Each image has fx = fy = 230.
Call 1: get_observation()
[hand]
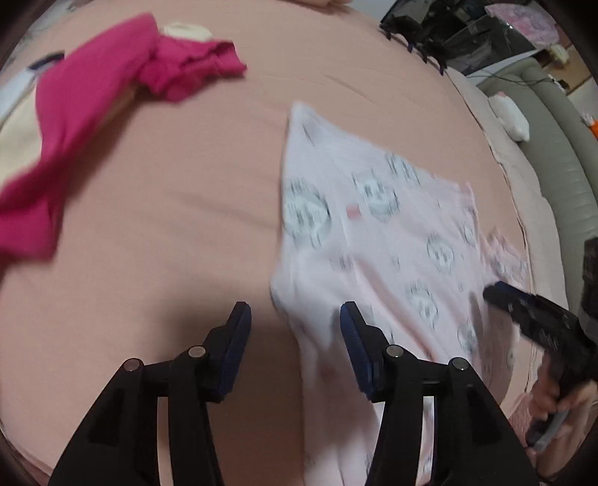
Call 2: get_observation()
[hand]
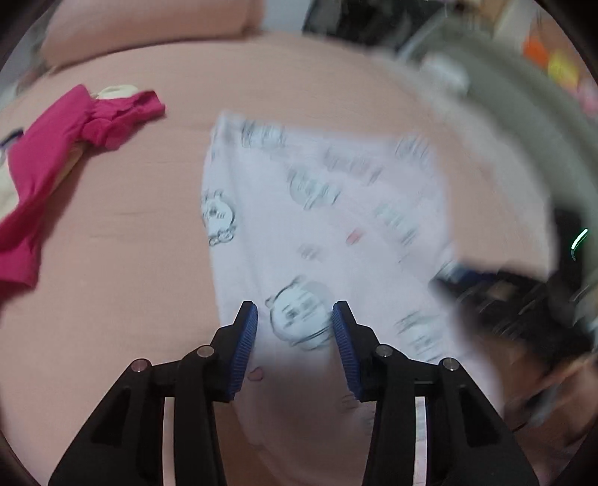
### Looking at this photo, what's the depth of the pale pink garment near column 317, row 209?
approximately 19.7 centimetres

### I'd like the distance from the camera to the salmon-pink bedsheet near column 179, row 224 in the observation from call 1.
approximately 12.1 centimetres

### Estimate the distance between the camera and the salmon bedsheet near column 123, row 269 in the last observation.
approximately 13.8 centimetres

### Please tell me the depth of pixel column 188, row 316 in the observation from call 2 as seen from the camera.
approximately 13.8 centimetres

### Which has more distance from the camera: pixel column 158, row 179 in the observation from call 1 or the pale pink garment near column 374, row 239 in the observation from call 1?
the pale pink garment near column 374, row 239 in the observation from call 1

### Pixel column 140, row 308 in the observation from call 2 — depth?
approximately 12.9 centimetres

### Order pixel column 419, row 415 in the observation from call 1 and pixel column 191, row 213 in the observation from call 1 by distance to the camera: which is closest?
pixel column 419, row 415 in the observation from call 1

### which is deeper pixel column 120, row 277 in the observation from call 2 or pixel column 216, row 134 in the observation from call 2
pixel column 216, row 134 in the observation from call 2

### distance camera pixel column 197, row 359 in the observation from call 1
approximately 6.9 centimetres

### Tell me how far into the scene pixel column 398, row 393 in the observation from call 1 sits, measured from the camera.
approximately 5.2 centimetres

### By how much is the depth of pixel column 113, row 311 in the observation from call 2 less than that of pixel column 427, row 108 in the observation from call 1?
19.6 centimetres

